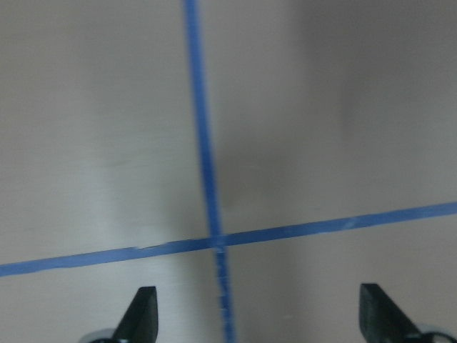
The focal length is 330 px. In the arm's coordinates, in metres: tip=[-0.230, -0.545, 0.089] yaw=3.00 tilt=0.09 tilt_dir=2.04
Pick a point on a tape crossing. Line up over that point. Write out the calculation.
Tape crossing: at (216, 241)
Where the gripper would land: (239, 224)
Gap right in the image ≈ -0.018 m
Gap up in the image ≈ -0.013 m
Image right, in the arm's axes = (cos(yaw), sin(yaw)) = (cos(3.00), sin(3.00)) = (-0.990, 0.141)
Image up, in the arm's axes = (-sin(yaw), cos(yaw)) = (-0.141, -0.990)
Move = gap right × image right + gap up × image up = -0.018 × (-0.990, 0.141) + (-0.013) × (-0.141, -0.990) = (0.020, 0.010) m
Goal = tip + move = (-0.230, -0.545) + (0.020, 0.010) = (-0.210, -0.535) m
Length of the move = √(0.020² + 0.010²) = 0.022 m
Lined up before the move (within 0.02 m)? 0.022 ≥ 0.02, so no
